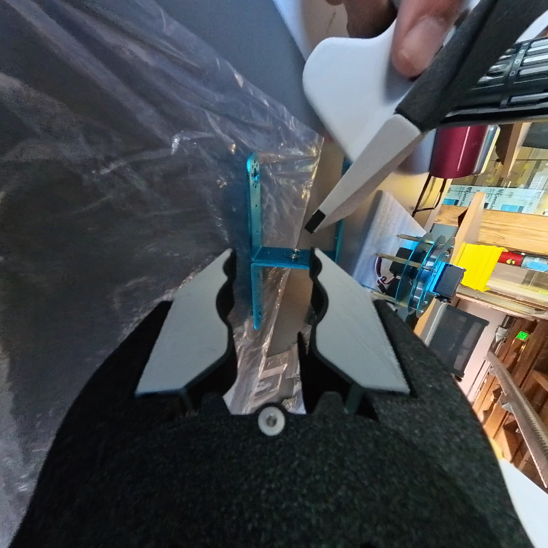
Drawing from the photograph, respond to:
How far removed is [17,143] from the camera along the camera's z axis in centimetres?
7.9

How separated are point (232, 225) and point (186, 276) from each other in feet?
0.144

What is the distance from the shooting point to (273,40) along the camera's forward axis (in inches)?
5.08

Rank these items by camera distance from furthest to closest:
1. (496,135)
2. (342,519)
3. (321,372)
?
(496,135) > (321,372) > (342,519)

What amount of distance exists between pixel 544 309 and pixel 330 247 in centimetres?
710.0

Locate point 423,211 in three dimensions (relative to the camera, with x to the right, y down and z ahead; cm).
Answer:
(29.2, -12.3, 44.8)

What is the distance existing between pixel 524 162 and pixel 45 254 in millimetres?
4681

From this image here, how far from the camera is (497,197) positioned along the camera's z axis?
3.105m

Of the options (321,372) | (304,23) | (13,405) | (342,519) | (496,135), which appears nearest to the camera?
(342,519)

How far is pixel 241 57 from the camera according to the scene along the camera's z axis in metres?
0.121

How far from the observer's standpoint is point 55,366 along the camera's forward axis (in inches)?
4.23

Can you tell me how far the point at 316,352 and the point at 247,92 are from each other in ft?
0.462

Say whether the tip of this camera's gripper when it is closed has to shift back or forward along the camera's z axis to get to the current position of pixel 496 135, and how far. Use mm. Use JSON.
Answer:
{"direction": "forward", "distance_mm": 224}

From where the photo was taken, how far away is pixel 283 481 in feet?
0.140

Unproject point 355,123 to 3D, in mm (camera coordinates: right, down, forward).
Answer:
(36, -65, 100)

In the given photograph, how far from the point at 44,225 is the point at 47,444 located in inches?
4.35

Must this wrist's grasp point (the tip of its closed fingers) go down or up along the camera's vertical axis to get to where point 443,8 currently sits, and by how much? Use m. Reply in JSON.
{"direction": "up", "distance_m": 0.071}

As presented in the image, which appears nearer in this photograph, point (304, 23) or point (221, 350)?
point (221, 350)

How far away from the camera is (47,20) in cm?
7.5

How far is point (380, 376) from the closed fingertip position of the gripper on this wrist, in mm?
103

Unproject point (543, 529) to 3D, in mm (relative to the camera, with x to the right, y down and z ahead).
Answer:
(862, 817, 734)

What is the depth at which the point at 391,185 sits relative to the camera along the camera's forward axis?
303 millimetres

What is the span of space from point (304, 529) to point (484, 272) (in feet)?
4.611

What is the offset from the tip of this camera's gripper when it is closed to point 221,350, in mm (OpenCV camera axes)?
(-16, 39, -80)

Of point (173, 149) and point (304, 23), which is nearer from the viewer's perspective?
point (173, 149)

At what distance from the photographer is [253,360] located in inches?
8.52

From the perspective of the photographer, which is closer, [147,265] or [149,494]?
[149,494]
